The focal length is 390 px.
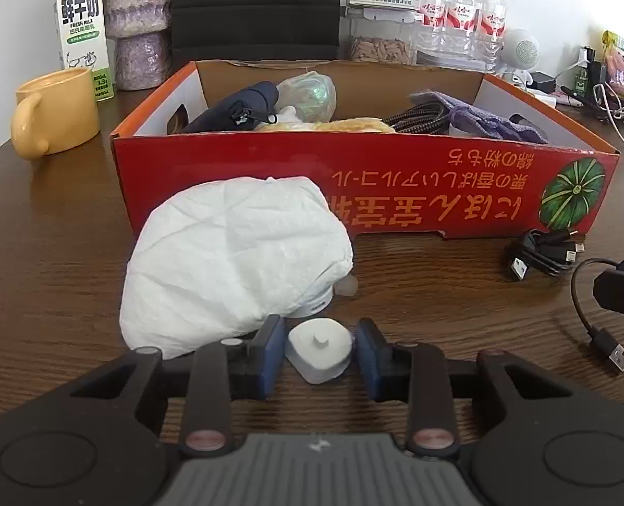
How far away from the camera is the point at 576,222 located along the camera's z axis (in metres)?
0.240

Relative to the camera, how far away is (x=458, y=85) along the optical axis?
15.39 inches

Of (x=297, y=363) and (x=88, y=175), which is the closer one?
(x=297, y=363)

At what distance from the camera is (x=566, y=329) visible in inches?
7.03

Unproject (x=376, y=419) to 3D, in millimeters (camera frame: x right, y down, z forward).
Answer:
(25, 67, 144)

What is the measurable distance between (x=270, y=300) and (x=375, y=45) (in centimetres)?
50.6

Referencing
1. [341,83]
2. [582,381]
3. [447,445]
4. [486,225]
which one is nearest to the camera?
[447,445]

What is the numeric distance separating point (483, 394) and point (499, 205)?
17.3 centimetres

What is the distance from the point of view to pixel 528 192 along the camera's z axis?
0.219 m

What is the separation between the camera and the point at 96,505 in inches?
1.63

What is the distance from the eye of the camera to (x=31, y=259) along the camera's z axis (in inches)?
8.34

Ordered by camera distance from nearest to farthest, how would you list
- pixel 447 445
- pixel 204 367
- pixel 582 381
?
pixel 447 445, pixel 204 367, pixel 582 381

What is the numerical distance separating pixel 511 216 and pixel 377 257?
97mm

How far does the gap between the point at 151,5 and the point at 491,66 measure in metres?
0.605

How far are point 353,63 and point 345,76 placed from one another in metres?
0.016

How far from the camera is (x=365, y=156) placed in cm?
19.6

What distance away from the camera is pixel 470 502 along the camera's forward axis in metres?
0.045

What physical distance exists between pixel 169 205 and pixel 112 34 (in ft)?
1.612

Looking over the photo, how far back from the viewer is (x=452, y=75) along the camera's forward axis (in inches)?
15.13

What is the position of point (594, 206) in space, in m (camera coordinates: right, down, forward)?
(0.209, -0.032, 0.232)

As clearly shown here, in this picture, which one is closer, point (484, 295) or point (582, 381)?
point (582, 381)

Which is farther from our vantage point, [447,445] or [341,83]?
[341,83]

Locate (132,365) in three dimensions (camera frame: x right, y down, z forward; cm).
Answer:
(-4.5, 2.9, 8.8)
